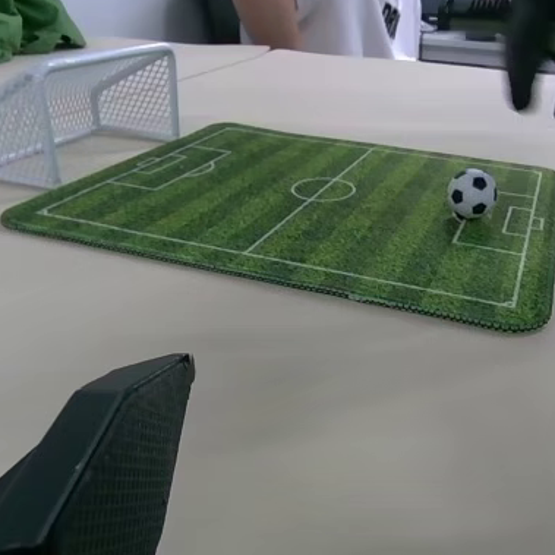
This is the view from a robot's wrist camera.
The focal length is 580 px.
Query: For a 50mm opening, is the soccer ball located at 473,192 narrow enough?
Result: Yes
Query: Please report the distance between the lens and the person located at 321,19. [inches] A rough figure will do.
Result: 40in
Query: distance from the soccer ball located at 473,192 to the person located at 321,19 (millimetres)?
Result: 923mm
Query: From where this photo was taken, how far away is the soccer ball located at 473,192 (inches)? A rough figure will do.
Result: 10in
